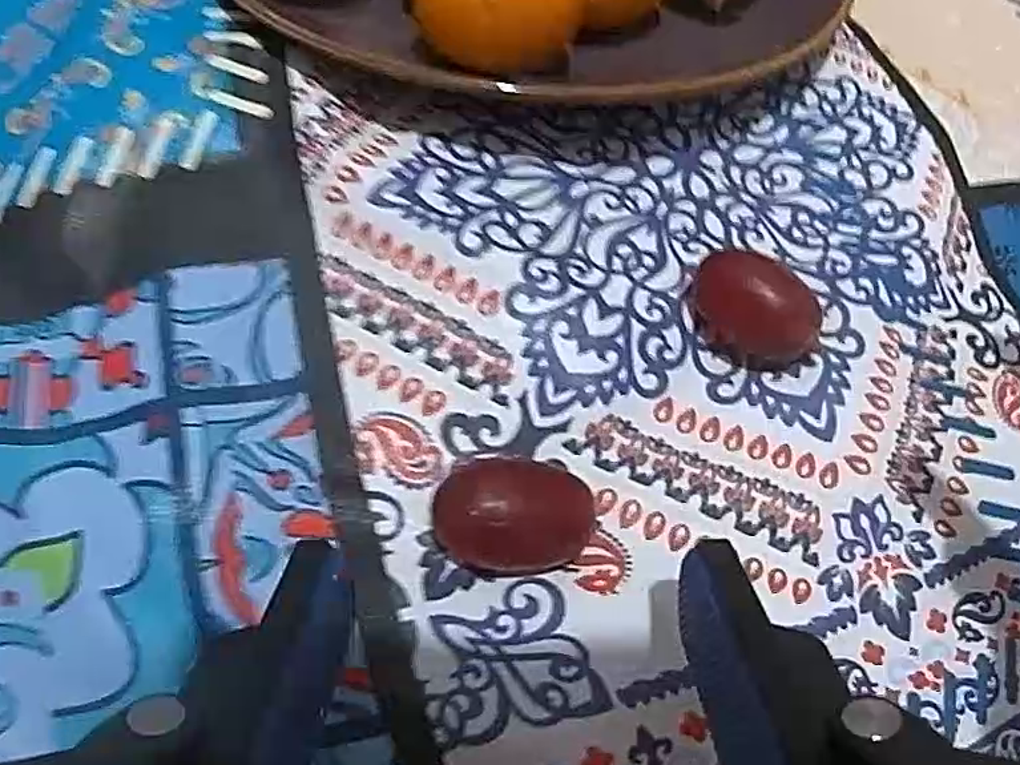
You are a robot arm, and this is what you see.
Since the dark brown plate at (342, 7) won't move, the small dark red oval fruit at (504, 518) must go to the left in the image to meet it.
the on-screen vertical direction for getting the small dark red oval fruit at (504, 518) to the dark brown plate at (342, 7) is up
